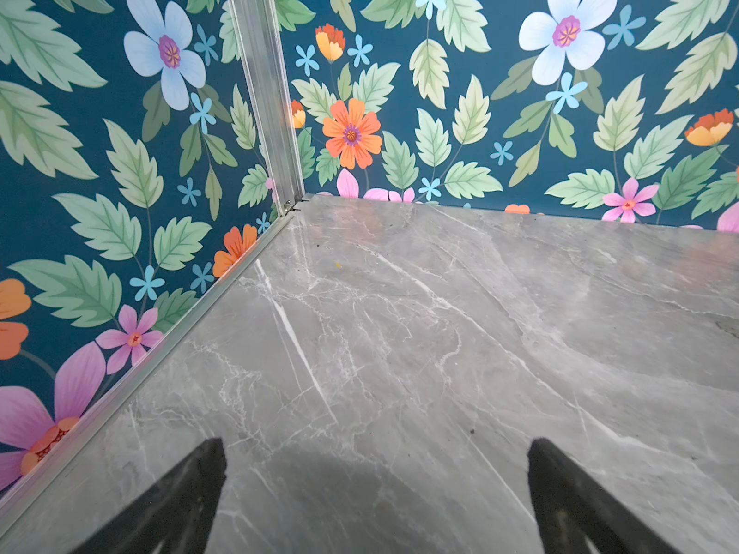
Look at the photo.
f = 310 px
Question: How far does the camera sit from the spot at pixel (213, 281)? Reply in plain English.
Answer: From the lens, the spot at pixel (213, 281) is about 0.396 m away.

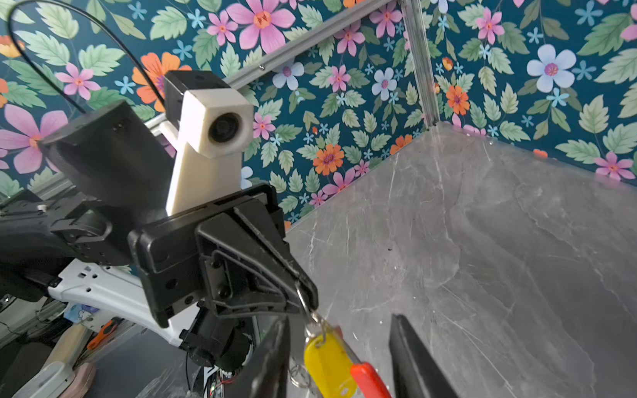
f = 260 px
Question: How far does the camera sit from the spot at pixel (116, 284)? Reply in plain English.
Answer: From the lens, the spot at pixel (116, 284) is about 0.434 m away.

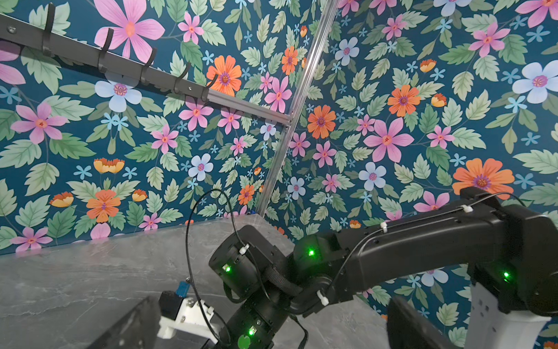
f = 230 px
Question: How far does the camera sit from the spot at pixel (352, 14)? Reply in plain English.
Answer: From the lens, the spot at pixel (352, 14) is about 0.833 m away.

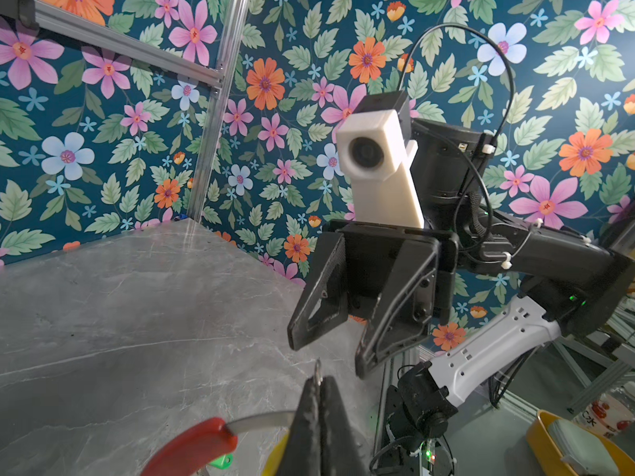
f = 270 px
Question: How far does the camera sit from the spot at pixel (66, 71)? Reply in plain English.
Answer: From the lens, the spot at pixel (66, 71) is about 0.469 m away.

